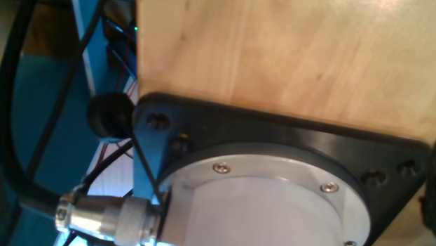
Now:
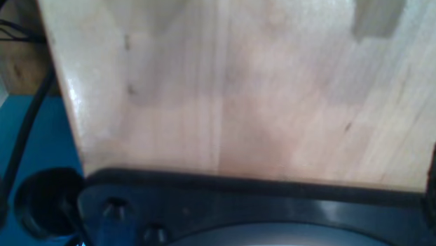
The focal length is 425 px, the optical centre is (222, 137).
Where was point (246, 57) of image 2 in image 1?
[259, 23]
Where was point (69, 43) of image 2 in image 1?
[150, 2]
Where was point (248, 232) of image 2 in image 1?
[246, 146]
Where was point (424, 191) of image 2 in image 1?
[366, 129]
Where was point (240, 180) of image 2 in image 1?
[244, 110]
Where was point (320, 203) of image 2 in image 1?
[296, 129]
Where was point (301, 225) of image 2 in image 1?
[282, 146]
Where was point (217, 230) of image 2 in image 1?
[225, 144]
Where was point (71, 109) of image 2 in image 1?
[141, 47]
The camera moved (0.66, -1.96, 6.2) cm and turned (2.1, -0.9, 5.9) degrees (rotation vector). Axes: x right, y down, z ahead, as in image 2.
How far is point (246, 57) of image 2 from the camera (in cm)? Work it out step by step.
Match in image 1: (259, 23)
Lens distortion: small
Without the rotation = (259, 23) rotated by (-2.1, 0.9, -5.9) degrees = (254, 36)
Parallax in y = 36 − 57 = -21 px
Pixels from centre = 36 − 137 = -101 px
Depth = (focal length × move down − pixels from centre × move ahead) ÷ parallax = (425 × (-1.96) − (-101) × 6.2) ÷ (-21) = (-833 − (-626.2)) ÷ (-21) = -206.8 ÷ (-21) = 9.8 cm
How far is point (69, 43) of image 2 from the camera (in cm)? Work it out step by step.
Match in image 1: (150, 2)
Lens distortion: small
Without the rotation = (150, 2) rotated by (-2.1, 0.9, -5.9) degrees = (145, 27)
Parallax in x = 145 − 69 = 76 px
Pixels from centre = 145 − 222 = -77 px
Depth = (focal length × move right − pixels from centre × move ahead) ÷ parallax = (425 × 0.66 − (-77) × 6.2) ÷ 76 = (280.5 − (-477.4)) ÷ 76 = 757.9 ÷ 76 = 10.0 cm
